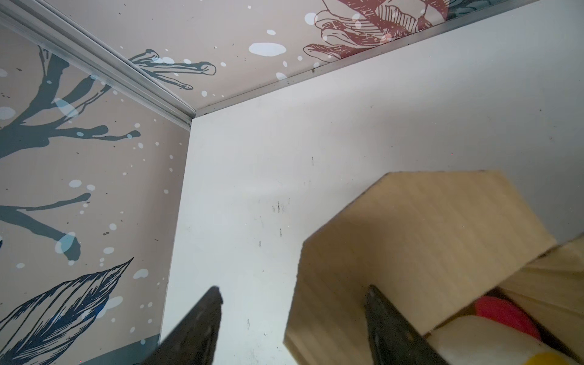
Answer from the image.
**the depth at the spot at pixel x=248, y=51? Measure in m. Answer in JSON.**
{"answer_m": 0.375}

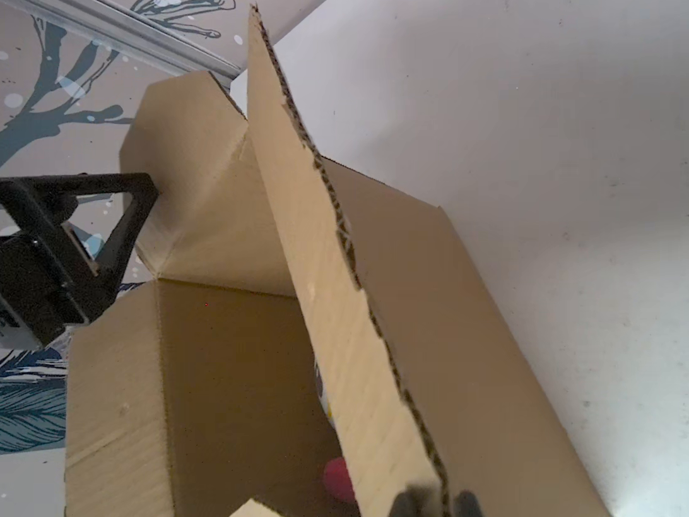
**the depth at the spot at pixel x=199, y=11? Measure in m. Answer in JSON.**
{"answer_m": 0.669}

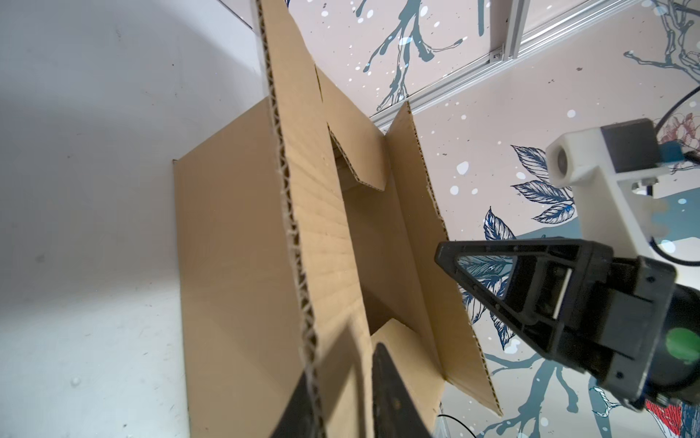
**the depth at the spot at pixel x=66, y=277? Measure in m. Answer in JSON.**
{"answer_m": 0.150}

